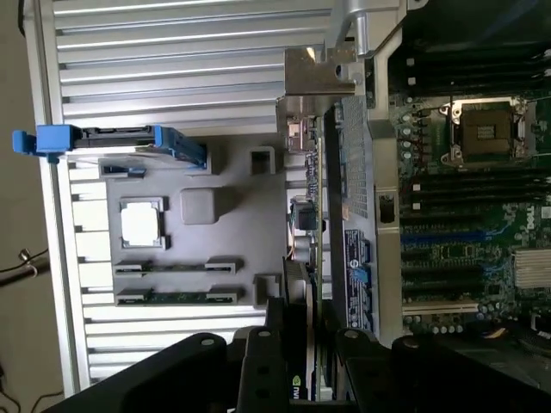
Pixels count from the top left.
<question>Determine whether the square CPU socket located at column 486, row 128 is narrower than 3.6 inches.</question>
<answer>yes</answer>
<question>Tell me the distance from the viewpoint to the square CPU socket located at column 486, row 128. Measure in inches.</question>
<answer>Roughly 15 inches.</answer>
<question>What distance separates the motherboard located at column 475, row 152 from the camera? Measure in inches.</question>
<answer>15 inches from the camera.</answer>
